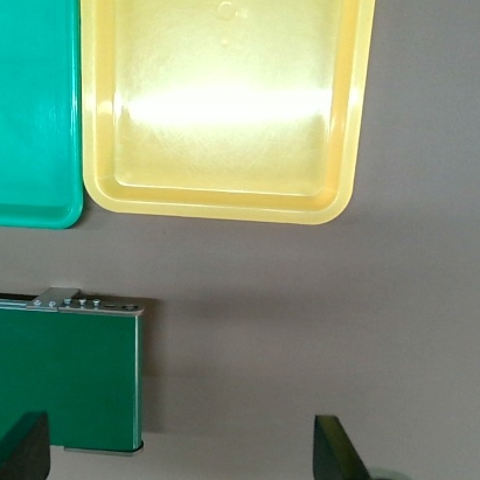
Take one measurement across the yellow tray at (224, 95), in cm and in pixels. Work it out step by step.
Physical size ~ 26.3 cm
Edge pixels: (83, 102), (362, 102)
Size in pixels = 362 - 83 = 279 px
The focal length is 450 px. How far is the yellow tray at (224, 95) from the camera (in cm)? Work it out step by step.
Distance = focal length * physical size / size in pixels = 450 * 26.3 / 279 = 42.4 cm
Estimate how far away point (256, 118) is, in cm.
44.9
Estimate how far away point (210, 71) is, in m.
0.44
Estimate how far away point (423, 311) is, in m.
0.48
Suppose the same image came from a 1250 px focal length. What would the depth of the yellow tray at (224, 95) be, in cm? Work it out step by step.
Distance = focal length * physical size / size in pixels = 1250 * 26.3 / 279 = 117.8 cm
